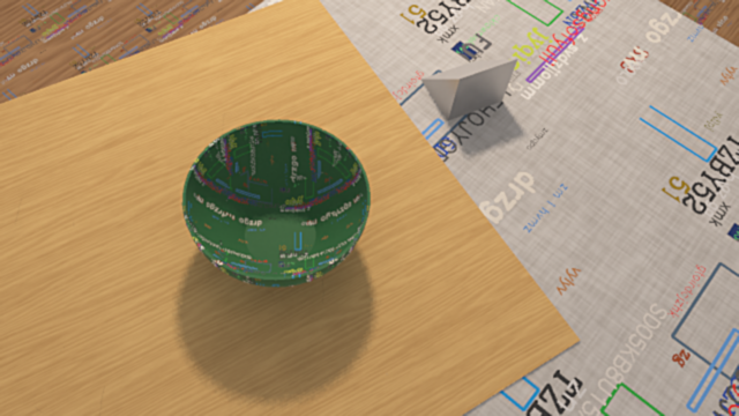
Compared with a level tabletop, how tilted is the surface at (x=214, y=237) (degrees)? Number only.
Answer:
53
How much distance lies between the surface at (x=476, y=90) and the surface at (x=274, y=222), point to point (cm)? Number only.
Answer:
19.2
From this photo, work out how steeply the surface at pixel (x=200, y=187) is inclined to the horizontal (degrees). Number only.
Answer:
71
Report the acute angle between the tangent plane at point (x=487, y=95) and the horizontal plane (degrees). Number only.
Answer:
90
